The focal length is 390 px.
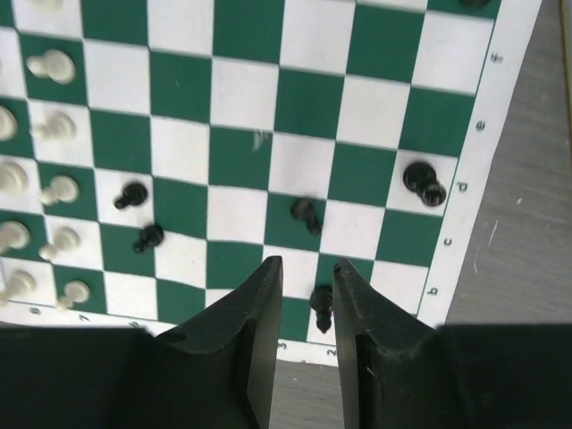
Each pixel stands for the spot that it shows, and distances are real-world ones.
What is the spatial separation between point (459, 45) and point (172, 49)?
157 millimetres

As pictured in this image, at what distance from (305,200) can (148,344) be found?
203mm

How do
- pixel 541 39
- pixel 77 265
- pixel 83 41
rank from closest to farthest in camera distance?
pixel 541 39 < pixel 83 41 < pixel 77 265

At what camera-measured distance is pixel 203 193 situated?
247mm

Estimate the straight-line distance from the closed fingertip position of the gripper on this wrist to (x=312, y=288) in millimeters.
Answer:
120

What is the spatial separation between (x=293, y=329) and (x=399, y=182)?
0.423ft

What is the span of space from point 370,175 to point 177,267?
144 millimetres

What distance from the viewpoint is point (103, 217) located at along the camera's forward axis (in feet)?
0.860

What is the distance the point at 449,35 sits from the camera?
200 mm

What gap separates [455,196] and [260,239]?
4.95 inches

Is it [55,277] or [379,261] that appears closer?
[379,261]

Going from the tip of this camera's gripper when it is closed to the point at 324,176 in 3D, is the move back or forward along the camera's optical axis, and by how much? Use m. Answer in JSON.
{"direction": "forward", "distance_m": 0.086}

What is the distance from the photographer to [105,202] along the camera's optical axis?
258 mm

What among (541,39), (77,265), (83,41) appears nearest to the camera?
(541,39)

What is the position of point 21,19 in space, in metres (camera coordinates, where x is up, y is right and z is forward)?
(0.107, -0.145, 0.223)

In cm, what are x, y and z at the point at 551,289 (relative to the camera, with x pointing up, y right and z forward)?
(-5.0, 17.9, 24.6)

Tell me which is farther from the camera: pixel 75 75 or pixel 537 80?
pixel 75 75

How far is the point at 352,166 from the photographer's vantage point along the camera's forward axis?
9.10 inches

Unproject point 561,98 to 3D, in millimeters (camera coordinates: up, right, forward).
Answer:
(65, 154, 205)

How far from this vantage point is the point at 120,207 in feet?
0.766

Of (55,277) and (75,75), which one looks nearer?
(75,75)

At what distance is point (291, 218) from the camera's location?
9.74 inches

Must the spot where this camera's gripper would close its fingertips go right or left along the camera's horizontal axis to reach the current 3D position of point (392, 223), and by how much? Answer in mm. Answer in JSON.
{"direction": "right", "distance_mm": 61}

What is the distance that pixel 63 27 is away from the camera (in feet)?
0.727

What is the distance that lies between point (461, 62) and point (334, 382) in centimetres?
23.8

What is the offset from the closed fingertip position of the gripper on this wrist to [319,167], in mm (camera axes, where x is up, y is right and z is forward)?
(48, 13, 85)

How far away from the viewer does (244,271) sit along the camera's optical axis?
0.265 metres
